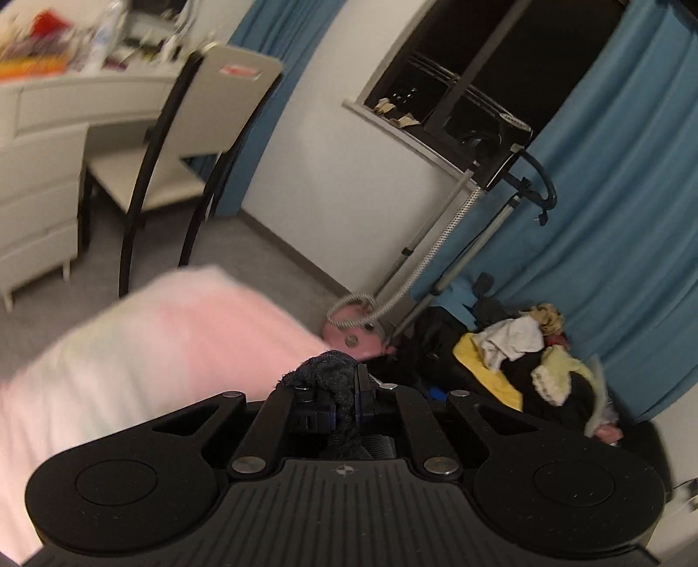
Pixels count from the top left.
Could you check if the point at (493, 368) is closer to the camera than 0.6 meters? no
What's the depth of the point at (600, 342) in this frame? 1.197 meters
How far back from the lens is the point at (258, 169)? 1.565 meters
